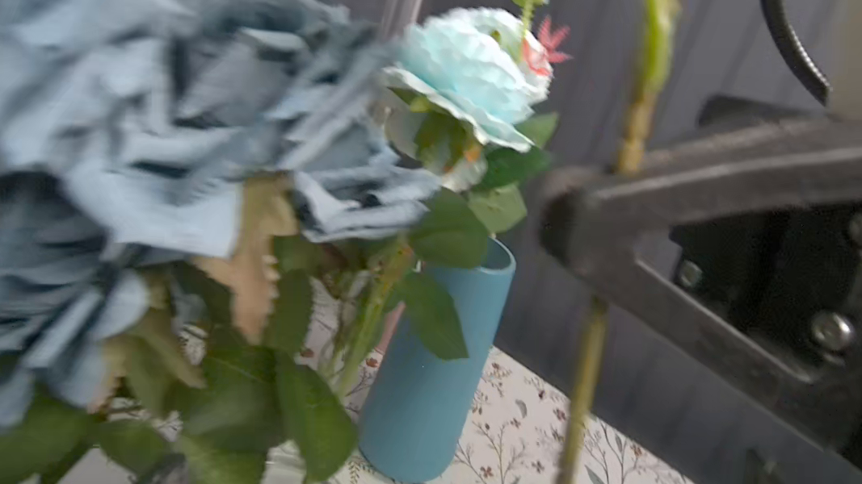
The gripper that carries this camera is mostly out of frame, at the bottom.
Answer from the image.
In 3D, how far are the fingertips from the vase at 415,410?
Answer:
About 15.6 inches.
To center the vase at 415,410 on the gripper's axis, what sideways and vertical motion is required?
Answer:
Left by 1.5 inches and down by 11.5 inches.
